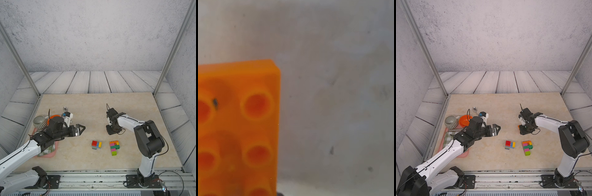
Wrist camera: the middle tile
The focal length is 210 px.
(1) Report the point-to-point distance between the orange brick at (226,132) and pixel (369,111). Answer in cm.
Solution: around 6.8 cm
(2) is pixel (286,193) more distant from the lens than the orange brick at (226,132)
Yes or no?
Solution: yes
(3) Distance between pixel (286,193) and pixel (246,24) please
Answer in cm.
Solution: around 8.3 cm
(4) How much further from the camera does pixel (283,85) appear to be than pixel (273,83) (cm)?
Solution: around 3.3 cm
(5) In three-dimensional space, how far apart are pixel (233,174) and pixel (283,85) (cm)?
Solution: around 4.3 cm
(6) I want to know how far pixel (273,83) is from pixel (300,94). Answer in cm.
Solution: around 3.8 cm
